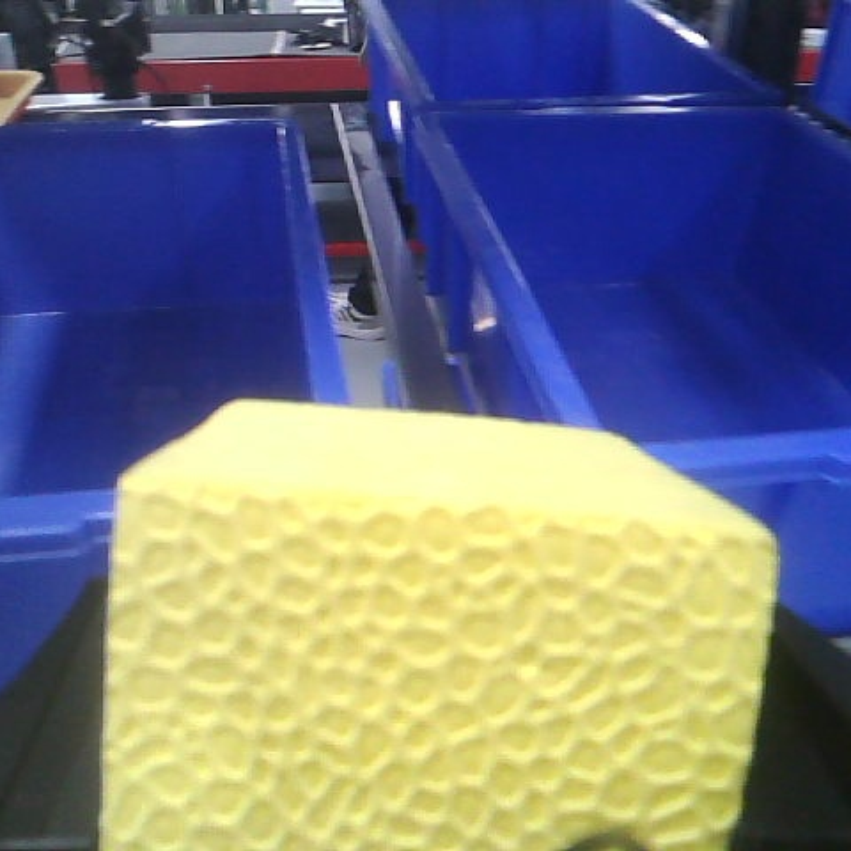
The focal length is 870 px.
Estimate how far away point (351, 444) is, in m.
0.09
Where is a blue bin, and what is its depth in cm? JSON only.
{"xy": [713, 284], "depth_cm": 88.3}
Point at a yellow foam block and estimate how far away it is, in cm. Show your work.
Position in the image: (401, 630)
Edge pixels: (111, 623), (764, 647)
Span in the image = √((764 − 111)² + (647 − 623)²) = 653 px
Actual span ≈ 6.0 cm
Depth = focal length × actual span / span in the image = 870 × 6.0 / 653 = 8.0 cm
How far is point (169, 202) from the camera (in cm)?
76.0
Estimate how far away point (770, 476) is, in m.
0.39
